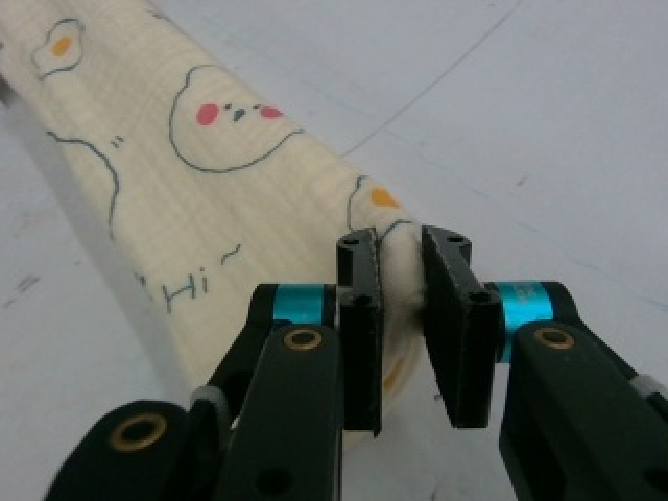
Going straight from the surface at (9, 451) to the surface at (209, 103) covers 5.0 inches.
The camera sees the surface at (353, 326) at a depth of 2.8 inches.
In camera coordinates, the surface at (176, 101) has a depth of 6.5 inches.
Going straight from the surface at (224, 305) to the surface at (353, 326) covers 2.4 inches.
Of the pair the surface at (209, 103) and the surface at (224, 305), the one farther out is the surface at (209, 103).
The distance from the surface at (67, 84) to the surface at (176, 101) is 2.6 inches.
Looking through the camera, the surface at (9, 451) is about 5.7 inches away.
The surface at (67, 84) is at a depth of 7.7 inches.
